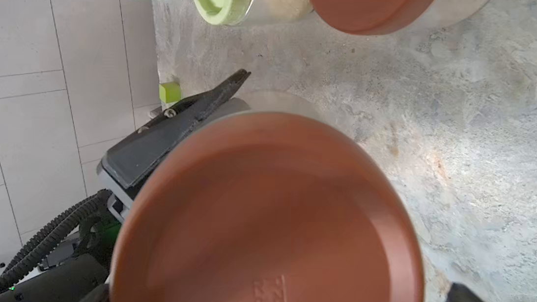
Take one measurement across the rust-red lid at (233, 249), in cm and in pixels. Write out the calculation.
Real size ≈ 7.6 cm
Edge pixels: (115, 249), (420, 249)
Size in pixels = 420 - 115 = 305 px
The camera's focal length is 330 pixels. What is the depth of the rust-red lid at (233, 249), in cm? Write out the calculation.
Distance = focal length * real size / size in pixels = 330 * 7.6 / 305 = 8.2 cm
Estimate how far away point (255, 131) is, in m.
0.084
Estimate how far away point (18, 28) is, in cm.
61.1
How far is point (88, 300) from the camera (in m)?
0.087
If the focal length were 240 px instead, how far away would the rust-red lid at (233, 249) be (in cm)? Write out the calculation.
Distance = focal length * real size / size in pixels = 240 * 7.6 / 305 = 6.0 cm
